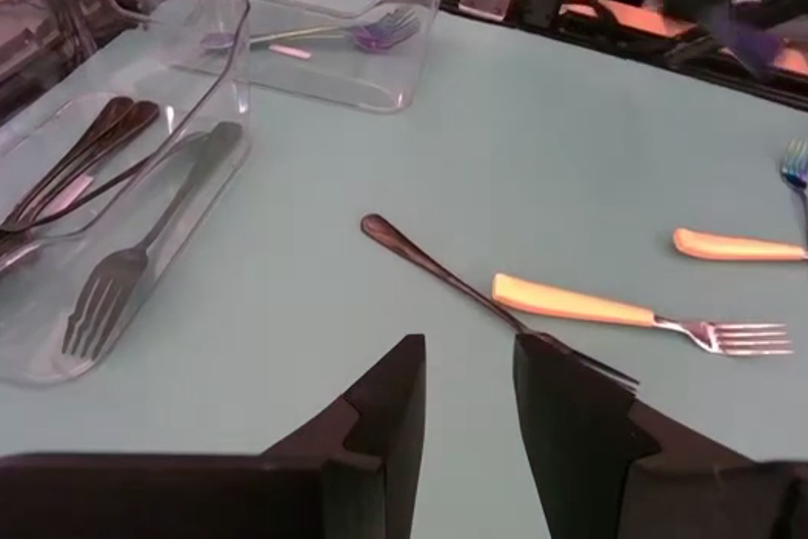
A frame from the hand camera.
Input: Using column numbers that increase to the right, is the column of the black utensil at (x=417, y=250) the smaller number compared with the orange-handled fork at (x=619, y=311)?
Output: yes
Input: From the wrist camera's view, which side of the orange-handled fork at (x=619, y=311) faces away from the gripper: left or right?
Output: right
